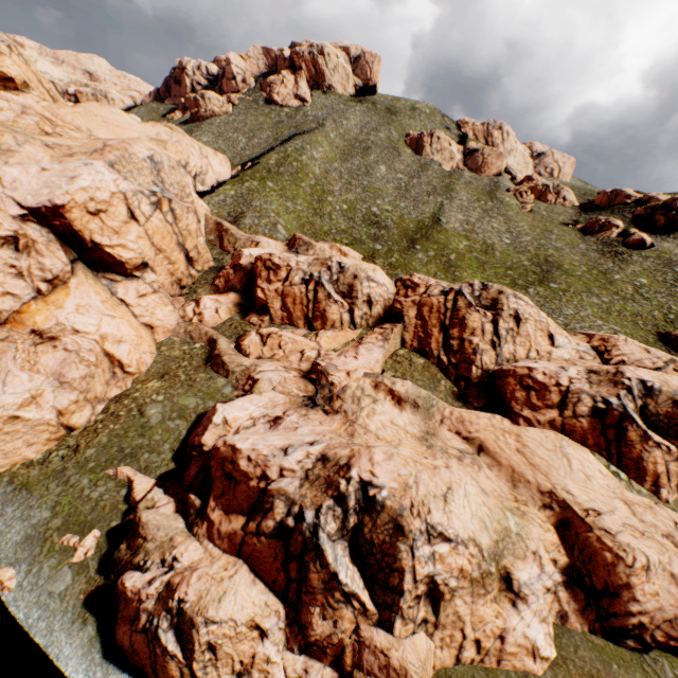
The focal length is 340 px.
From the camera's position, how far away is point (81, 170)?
1284 inches

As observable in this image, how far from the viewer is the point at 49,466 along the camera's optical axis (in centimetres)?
2461

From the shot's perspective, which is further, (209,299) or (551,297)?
(551,297)

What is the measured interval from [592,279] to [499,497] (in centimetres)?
4544

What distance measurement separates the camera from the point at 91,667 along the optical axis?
16.7m

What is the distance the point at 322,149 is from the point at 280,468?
7405cm

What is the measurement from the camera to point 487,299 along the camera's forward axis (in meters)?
37.3

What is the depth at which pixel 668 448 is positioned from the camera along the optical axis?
84.6 feet

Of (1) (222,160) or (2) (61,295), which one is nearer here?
(2) (61,295)

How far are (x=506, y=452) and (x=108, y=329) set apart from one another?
35635 millimetres

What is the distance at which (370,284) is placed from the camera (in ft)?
132

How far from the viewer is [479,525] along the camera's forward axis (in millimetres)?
18422

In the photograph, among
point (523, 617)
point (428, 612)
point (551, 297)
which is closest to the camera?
point (428, 612)

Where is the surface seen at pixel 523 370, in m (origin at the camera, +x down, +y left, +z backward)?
(2.77, -16.38, -30.03)

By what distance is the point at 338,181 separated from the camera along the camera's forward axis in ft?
231

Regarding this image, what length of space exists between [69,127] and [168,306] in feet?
91.6

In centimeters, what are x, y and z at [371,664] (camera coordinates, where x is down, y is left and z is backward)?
(1509, -150, -1570)

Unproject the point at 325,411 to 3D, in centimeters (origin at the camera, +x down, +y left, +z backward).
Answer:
(590, 108, -2755)

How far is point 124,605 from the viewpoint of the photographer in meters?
17.7

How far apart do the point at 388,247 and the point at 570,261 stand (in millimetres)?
30169

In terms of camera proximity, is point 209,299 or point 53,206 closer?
point 53,206

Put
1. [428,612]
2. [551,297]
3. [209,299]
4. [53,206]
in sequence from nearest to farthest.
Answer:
[428,612] < [53,206] < [209,299] < [551,297]

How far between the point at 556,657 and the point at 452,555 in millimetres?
7970
